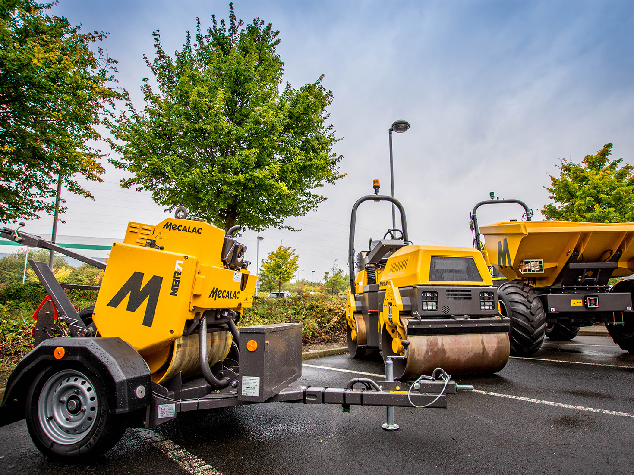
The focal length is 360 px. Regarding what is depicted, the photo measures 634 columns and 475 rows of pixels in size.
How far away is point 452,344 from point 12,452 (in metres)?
4.55

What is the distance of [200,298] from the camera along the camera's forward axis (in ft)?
10.6

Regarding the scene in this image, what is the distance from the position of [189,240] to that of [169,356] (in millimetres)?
1060

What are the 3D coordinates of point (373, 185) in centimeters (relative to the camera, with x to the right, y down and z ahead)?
(114, -104, 728)

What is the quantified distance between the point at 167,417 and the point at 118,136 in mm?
10651

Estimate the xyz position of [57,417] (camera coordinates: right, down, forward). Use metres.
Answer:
(-2.05, 1.42, 2.94)

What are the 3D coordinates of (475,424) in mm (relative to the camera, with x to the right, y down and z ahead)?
(1527, 1800, 3453)

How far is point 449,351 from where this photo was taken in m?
4.62

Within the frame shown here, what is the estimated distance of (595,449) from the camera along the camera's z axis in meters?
2.81

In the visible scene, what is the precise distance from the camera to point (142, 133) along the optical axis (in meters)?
11.2

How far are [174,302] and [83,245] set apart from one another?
1921 inches

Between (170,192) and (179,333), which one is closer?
(179,333)

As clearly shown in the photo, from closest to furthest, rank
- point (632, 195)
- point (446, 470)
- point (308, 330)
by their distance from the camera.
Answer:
point (446, 470) → point (308, 330) → point (632, 195)

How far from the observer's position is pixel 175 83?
1241 cm

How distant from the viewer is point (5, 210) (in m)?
9.32

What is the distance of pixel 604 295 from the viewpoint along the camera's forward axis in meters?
6.44

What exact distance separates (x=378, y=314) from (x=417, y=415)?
235 centimetres

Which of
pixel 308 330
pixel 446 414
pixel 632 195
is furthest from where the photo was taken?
pixel 632 195

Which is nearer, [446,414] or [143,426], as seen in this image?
[143,426]

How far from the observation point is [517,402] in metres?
4.08

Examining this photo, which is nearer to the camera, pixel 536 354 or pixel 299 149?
pixel 536 354

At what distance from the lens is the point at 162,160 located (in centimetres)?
1072

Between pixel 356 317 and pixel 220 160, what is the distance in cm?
638
